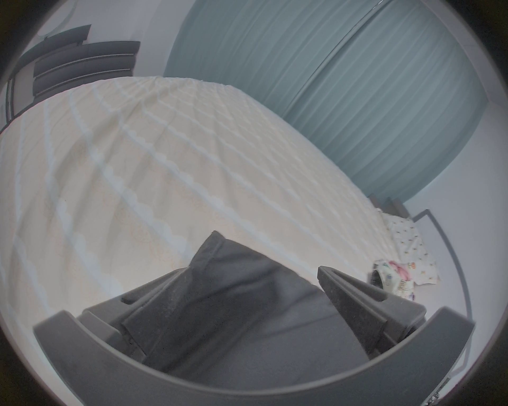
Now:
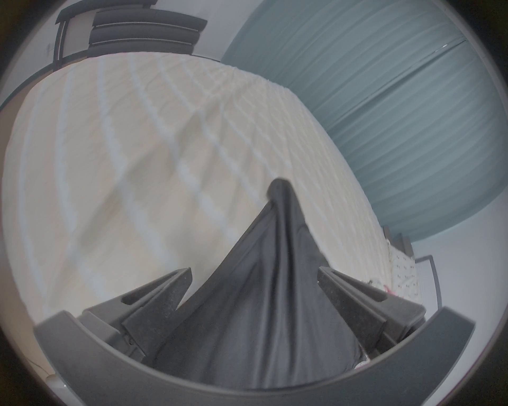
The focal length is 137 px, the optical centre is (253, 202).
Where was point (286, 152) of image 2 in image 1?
[214, 145]
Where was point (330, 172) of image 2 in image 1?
[289, 155]
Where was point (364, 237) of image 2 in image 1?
[351, 215]
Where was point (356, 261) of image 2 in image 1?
[348, 249]
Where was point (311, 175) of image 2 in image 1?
[256, 163]
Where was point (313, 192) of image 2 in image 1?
[262, 183]
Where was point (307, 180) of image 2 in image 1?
[249, 170]
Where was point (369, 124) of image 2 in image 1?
[324, 97]
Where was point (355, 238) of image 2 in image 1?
[340, 222]
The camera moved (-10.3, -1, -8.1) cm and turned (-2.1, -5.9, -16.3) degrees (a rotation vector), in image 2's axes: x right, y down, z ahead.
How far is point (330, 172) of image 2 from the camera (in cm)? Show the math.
Same point in image 1: (289, 155)
Lens distortion: too large to triangulate
Depth ≈ 51.3 cm
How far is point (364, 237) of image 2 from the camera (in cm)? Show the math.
Same point in image 1: (351, 215)
Lens distortion: too large to triangulate
Depth ≈ 51.5 cm
